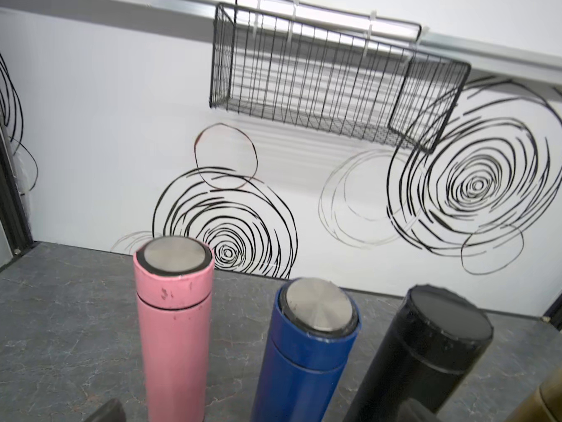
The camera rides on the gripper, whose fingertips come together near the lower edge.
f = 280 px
The dark cylinder at column 437, row 339 lies roughly 167 mm from the fingertips.
The arm's lateral step to align the jaws with the lid at column 172, row 256 is 74 mm left.
The forward distance from the fingertips along the gripper's pointing direction to the lid at column 172, row 256 is 139 mm.
